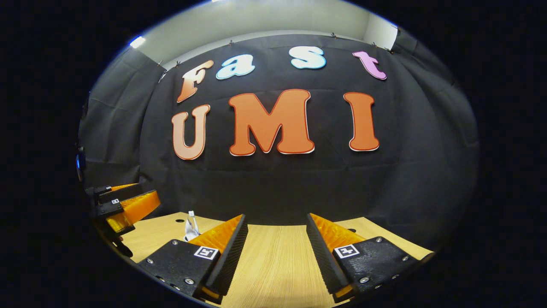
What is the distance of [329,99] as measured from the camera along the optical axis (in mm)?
500

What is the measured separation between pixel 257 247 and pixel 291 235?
0.518ft

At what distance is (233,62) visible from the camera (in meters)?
0.556

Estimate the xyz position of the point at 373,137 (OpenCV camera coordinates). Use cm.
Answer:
(43.4, -10.4, 47.6)

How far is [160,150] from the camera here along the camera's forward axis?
0.607 metres

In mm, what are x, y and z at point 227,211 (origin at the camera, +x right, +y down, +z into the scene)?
(-228, 301, 602)

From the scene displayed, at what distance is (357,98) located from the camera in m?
0.477

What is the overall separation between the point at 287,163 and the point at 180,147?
56.1cm

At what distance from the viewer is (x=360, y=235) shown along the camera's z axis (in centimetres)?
35.7

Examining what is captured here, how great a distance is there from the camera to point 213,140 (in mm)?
576

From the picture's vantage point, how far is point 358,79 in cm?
47.3

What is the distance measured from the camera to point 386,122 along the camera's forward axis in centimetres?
46.4

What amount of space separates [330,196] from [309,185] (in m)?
0.116

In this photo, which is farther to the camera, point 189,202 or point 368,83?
point 189,202

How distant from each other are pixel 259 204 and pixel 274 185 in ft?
0.409

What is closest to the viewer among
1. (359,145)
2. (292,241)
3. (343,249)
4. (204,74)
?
(343,249)

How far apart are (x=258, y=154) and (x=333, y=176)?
32.9cm

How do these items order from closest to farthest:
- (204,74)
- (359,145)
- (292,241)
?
(292,241) → (359,145) → (204,74)

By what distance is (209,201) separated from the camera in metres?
0.609

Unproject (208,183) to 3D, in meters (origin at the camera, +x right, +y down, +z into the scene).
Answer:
(-0.320, 0.138, 0.601)

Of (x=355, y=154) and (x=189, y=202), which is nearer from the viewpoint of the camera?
(x=355, y=154)

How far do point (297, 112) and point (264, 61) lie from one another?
0.377m

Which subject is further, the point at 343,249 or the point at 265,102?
the point at 265,102
